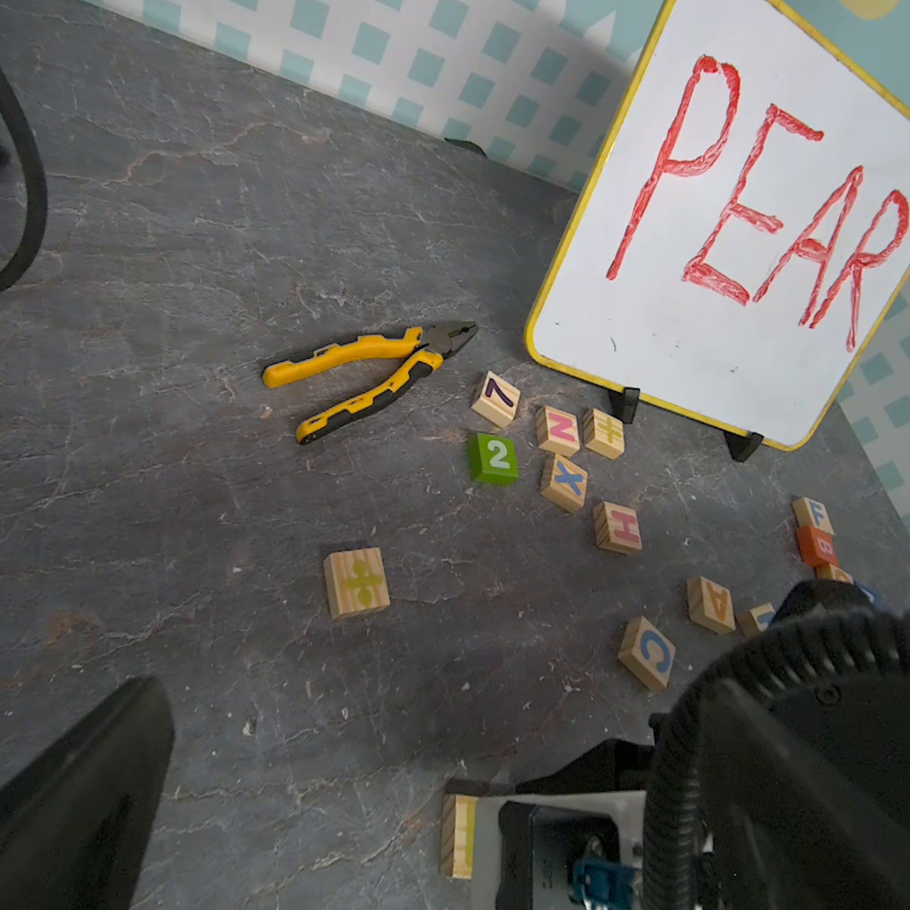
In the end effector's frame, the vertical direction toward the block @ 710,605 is down.
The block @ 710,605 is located 391 millimetres from the end effector's fingertips.
